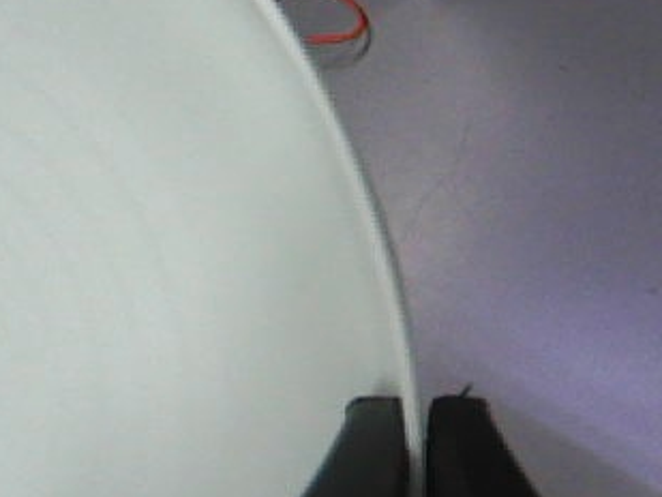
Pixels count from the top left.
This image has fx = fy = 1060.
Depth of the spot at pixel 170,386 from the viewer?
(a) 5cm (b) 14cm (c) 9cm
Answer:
(b) 14cm
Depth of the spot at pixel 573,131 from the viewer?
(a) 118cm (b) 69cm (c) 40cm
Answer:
(a) 118cm
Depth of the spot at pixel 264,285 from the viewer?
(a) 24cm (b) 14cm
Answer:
(b) 14cm
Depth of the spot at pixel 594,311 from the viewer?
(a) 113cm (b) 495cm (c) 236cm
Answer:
(a) 113cm
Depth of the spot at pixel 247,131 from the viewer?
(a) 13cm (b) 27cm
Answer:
(a) 13cm
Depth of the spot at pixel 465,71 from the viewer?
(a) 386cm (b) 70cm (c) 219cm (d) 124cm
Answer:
(d) 124cm
